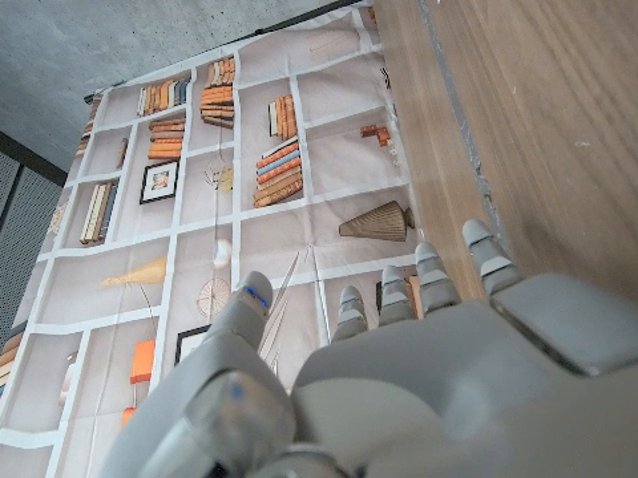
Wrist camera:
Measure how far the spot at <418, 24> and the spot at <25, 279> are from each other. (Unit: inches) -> 58.4 in
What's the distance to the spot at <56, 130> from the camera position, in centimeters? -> 121.3 cm
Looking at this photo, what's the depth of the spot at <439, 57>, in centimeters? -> 31.4 cm
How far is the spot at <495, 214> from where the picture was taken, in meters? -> 0.226 m
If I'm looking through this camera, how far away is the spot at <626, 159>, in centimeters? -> 10.9 cm
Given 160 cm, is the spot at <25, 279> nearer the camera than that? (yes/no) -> yes
